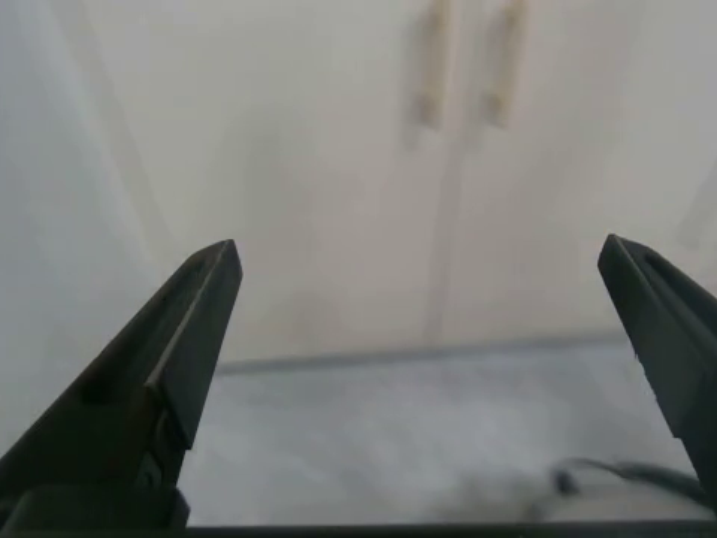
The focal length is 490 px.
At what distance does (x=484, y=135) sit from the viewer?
1.965ft

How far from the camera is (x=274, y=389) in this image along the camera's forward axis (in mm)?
938

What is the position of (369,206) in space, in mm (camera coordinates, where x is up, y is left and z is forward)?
(83, -15, 657)

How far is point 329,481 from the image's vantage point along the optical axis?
81.4 cm

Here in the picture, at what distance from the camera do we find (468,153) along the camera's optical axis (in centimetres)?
61.5

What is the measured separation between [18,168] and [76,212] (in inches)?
3.56

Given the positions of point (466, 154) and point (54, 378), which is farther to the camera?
point (466, 154)

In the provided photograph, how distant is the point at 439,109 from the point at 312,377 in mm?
585

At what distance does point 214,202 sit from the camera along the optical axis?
632mm

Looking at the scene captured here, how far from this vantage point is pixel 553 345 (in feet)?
3.274

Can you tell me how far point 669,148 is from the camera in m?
0.633

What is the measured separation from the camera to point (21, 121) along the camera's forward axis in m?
0.463

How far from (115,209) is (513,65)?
50.9 centimetres

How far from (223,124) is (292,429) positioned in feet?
1.818

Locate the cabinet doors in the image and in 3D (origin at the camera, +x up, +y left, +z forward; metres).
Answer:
[463,67], at (0.225, -0.118, 0.539)

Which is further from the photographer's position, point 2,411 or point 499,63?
point 499,63

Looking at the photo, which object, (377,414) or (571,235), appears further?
(377,414)

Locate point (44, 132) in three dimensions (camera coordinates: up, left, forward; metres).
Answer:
(0.134, 0.309, 0.492)
